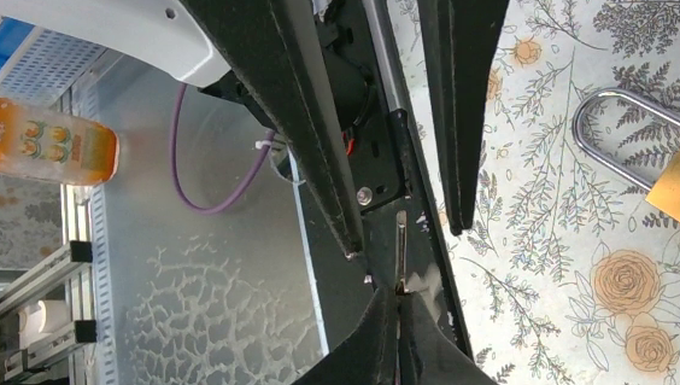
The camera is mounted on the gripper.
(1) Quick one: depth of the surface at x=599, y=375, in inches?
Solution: 11.7 in
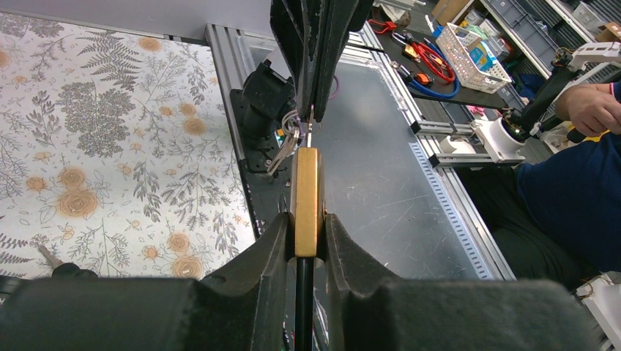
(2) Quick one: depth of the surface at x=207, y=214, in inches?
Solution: 19.4 in
